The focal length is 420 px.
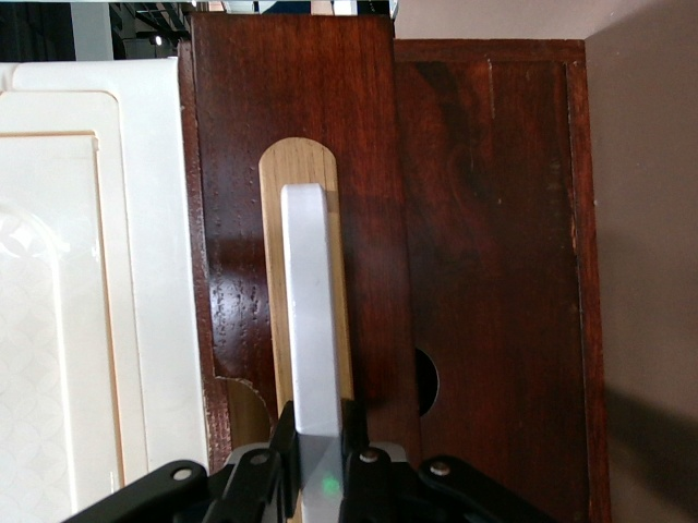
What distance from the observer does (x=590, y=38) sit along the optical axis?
0.703ft

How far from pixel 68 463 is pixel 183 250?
11.9 centimetres

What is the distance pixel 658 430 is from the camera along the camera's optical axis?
19.0 cm

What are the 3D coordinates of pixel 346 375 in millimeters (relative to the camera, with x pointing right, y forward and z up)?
(-2, 152, -39)

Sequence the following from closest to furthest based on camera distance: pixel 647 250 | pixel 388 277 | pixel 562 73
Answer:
pixel 388 277 → pixel 647 250 → pixel 562 73

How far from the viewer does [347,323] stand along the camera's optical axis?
0.157 metres

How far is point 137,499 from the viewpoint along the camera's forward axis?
95mm

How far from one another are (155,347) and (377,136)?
0.145m

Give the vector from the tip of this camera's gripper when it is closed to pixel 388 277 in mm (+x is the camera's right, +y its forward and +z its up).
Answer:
(26, 1, 49)

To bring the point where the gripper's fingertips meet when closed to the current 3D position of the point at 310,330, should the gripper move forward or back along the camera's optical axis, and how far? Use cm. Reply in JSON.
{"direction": "back", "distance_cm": 3.0}

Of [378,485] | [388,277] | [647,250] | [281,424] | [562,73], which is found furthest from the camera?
[562,73]

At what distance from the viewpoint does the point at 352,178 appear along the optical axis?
0.160 metres

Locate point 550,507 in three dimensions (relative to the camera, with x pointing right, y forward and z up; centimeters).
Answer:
(10.7, 22.6, -12.9)

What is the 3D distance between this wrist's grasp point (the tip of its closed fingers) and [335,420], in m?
0.031

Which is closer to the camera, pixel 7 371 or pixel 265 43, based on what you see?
pixel 265 43

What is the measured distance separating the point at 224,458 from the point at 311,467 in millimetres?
94

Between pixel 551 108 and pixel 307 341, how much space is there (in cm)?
17.4

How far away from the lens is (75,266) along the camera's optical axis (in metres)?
0.200

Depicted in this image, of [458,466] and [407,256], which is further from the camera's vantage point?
[407,256]

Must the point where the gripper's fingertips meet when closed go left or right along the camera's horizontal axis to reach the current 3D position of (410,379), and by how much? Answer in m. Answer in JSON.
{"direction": "right", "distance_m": 0.035}

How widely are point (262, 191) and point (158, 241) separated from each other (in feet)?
0.256

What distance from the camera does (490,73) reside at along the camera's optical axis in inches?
8.25

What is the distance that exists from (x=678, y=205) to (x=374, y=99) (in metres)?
0.131

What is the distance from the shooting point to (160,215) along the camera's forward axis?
20.2 cm

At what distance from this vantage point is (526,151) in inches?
8.39

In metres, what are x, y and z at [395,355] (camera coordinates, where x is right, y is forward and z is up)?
(0.017, 0.167, -0.035)

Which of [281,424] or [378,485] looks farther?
[281,424]
